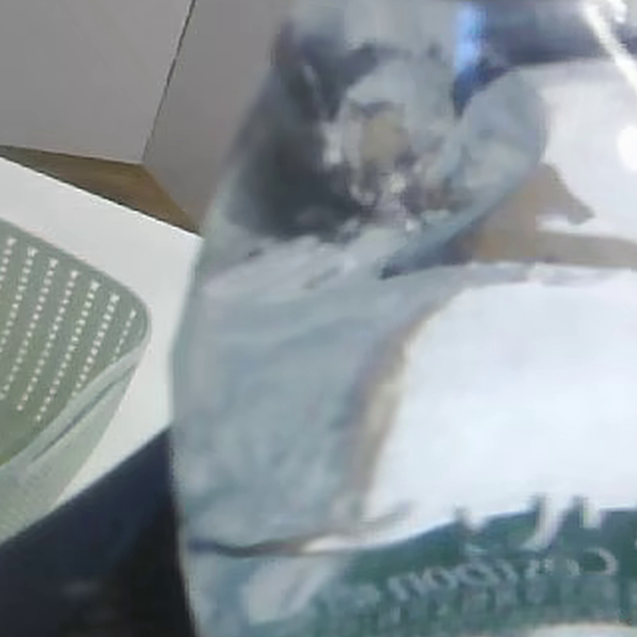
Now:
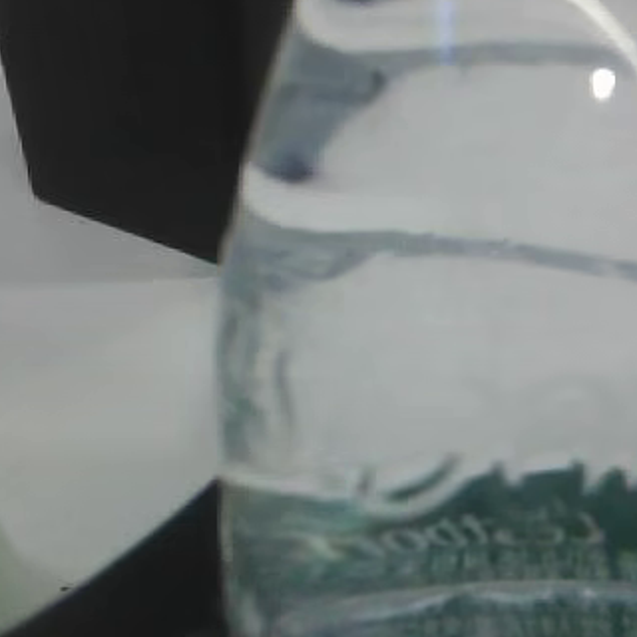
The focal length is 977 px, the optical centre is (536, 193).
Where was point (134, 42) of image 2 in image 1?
out of view
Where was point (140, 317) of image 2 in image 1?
out of view
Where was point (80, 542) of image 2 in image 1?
out of view
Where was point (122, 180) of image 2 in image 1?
out of view
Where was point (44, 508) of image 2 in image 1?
out of view
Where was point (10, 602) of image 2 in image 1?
out of view
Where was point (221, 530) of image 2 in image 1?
on the gripper
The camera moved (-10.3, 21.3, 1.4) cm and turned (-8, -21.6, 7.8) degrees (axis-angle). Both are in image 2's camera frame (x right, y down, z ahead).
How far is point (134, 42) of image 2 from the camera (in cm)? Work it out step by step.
In image 1: out of view, so can't triangulate
Depth by eye ≈ 22.5 cm
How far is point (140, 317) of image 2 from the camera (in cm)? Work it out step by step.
In image 1: out of view, so can't triangulate
Depth by eye ≈ 23.9 cm
